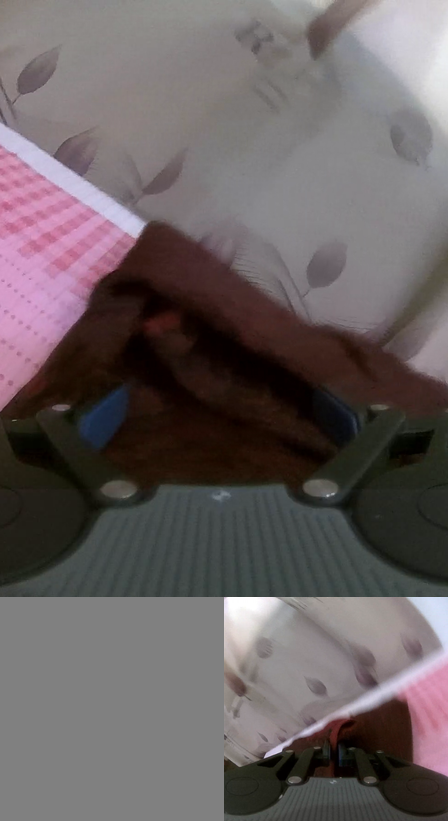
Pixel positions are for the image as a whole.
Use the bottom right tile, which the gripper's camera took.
**For this image, determine the depth of point (366, 641). In inches, please. Just the number.**
11.7

**Going by depth from the camera, is point (295, 699) the nearer one relative to point (326, 603)?**
nope

**Say whether point (331, 673) sits closer to the lens than point (233, 702) does.**
yep

